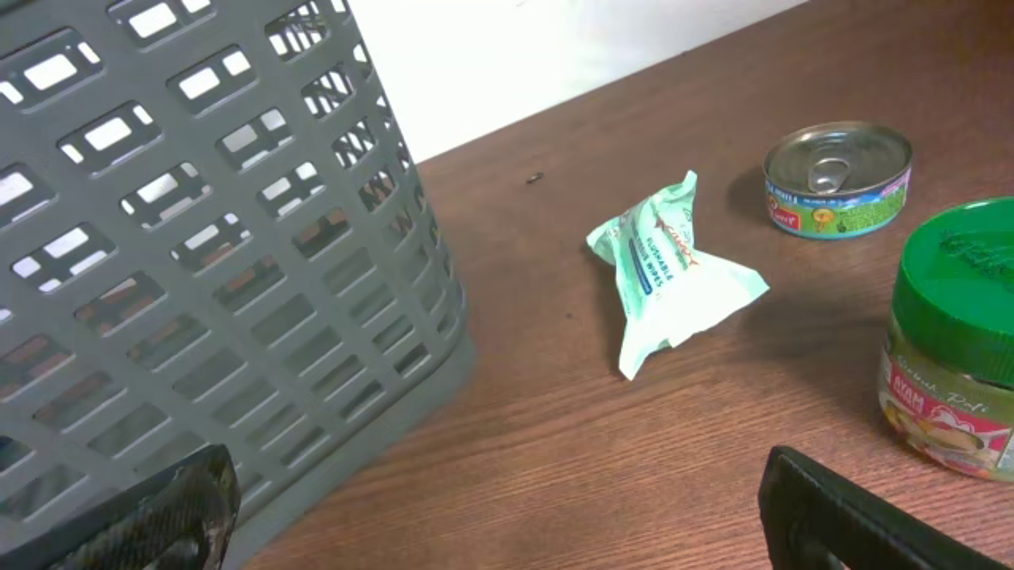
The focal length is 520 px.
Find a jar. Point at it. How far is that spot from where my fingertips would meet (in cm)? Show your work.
Where the fingertips would meet: pixel (501, 472), depth ≈ 9.5 cm
Jar: pixel (948, 347), depth ≈ 16.4 cm
Forward = object depth - fingertip depth = 16.4 - 9.5 = 6.9 cm
Right of the fingertips ≈ 14.4 cm
Down from the fingertips ≈ -1.4 cm
Total distance = √(forward² + right² + down²) = √(6.9² + 14.4² + (-1.4)²) = 16.0 cm
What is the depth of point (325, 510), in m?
0.291
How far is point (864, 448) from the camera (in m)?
0.213
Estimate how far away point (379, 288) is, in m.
0.251
